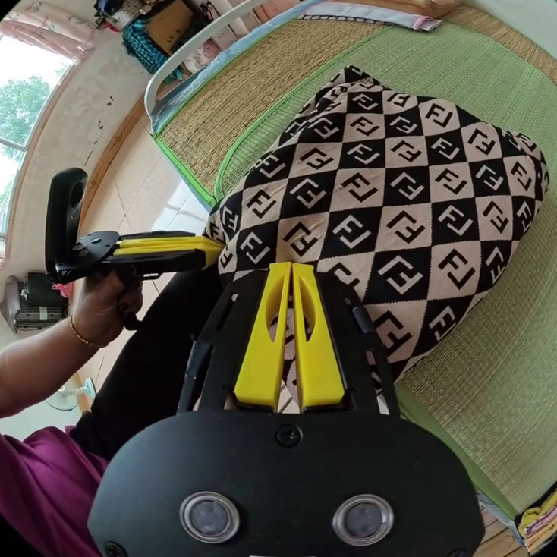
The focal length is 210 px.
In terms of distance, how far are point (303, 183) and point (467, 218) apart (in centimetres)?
16.5

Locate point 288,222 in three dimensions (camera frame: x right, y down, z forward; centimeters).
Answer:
(0.9, -5.2, 19.6)

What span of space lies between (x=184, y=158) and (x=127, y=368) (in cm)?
41.6

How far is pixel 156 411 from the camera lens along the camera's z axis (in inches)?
9.79

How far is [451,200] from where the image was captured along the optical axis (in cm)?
15.6

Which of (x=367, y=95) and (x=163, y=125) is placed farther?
(x=163, y=125)

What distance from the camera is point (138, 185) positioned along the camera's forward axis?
5.247ft

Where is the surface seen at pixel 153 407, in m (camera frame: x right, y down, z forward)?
(-0.183, 0.185, 0.250)

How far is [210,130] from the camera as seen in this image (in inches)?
15.00

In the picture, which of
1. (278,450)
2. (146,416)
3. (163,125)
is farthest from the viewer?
(163,125)

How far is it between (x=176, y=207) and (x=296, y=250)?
141.9cm

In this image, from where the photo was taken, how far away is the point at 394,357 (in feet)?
0.505

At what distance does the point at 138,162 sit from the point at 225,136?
2.017 m

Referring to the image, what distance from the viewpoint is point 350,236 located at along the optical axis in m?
0.180

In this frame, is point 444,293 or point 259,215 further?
point 259,215

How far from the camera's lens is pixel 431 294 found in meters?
0.148

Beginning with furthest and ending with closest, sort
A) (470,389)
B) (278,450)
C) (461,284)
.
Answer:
(470,389)
(461,284)
(278,450)

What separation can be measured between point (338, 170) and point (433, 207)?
101 mm

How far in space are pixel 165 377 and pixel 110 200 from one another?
2460 mm

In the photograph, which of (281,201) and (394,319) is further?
(281,201)

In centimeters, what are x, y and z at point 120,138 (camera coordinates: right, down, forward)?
(-192.3, -163.8, 183.1)

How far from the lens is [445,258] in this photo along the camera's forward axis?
5.83 inches

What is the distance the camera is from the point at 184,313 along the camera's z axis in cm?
28.9
